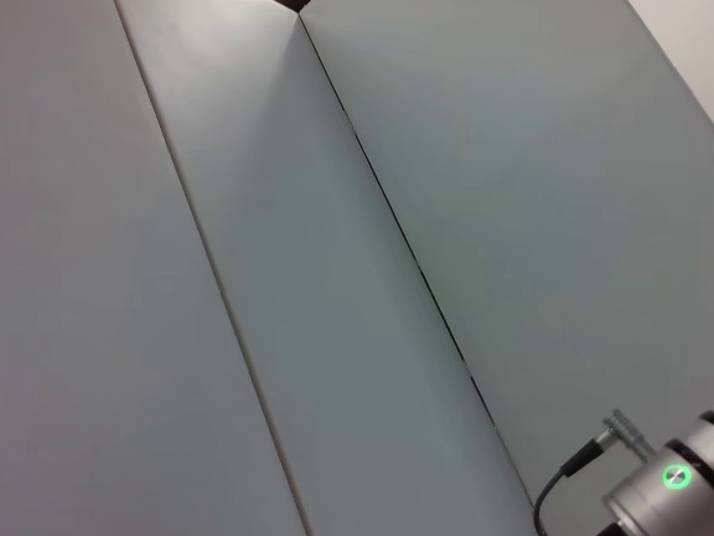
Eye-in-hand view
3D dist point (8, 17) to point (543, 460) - 75.0 centimeters.
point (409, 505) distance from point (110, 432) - 32.8 centimeters.
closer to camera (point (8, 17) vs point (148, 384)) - Point (148, 384).
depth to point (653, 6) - 292.7 centimeters.
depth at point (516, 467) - 94.2 centimeters.
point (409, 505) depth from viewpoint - 74.4 centimeters.
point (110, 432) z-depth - 53.8 centimeters.
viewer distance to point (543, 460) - 92.2 centimeters.
